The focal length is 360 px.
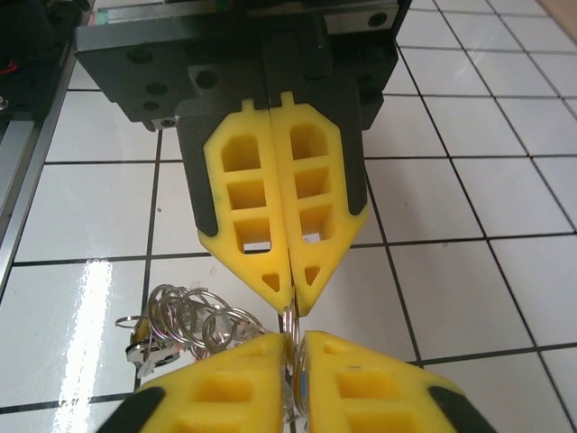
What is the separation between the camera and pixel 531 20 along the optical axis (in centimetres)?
56.9

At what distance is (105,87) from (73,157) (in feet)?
0.838

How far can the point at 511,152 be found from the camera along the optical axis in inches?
15.67

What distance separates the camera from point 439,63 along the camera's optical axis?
47.4cm

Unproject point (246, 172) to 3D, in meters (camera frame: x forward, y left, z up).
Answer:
(0.102, 0.012, 0.014)

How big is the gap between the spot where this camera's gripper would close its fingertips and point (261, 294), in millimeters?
21

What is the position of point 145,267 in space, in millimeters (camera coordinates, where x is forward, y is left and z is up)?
(277, 111, -37)

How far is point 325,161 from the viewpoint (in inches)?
4.06

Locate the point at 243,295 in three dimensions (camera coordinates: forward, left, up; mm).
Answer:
(274, 34, -58)

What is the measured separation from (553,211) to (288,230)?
1.212ft

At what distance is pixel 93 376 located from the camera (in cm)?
23.3

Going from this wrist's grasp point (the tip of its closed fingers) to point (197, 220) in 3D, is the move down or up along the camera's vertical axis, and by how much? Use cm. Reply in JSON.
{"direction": "up", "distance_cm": 3.4}

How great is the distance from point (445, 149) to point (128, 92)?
1.169 ft

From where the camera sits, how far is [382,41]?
0.412 feet

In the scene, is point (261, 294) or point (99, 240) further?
point (99, 240)

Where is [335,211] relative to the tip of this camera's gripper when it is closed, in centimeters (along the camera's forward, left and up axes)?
(1.3, -1.2, 3.7)

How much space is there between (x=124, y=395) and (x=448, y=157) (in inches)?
14.45

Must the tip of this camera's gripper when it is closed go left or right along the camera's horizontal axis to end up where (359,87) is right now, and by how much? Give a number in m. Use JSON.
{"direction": "right", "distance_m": 0.026}

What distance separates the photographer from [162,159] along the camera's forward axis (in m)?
0.335

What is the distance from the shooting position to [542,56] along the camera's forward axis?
0.514 m

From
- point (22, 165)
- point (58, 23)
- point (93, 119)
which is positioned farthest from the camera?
point (58, 23)

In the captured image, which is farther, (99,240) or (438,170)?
(438,170)

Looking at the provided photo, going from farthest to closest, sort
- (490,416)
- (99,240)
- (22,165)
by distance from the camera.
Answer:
(22,165) > (99,240) > (490,416)

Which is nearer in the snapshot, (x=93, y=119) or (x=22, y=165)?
(x=22, y=165)

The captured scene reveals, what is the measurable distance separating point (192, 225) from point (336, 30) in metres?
0.220

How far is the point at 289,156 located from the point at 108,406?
218mm

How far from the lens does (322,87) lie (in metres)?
0.102
